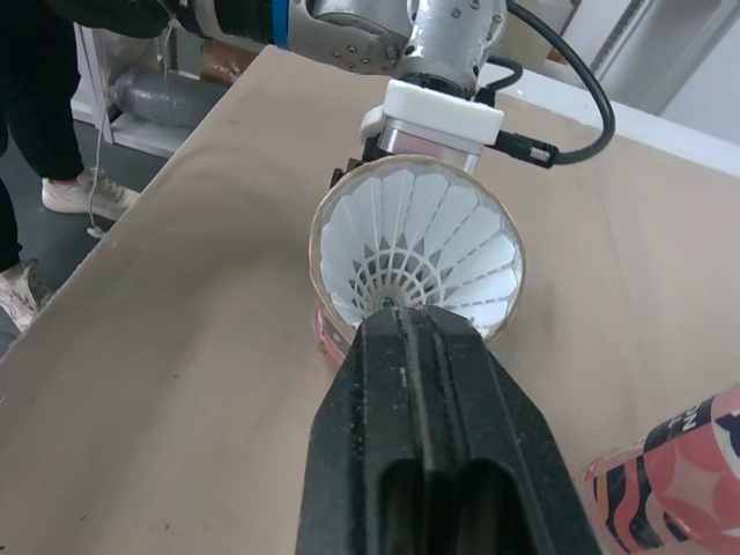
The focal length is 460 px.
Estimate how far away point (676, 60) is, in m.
1.007
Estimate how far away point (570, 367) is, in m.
0.305
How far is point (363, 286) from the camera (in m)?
0.174
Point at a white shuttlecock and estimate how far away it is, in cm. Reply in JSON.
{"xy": [417, 249], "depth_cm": 17.6}
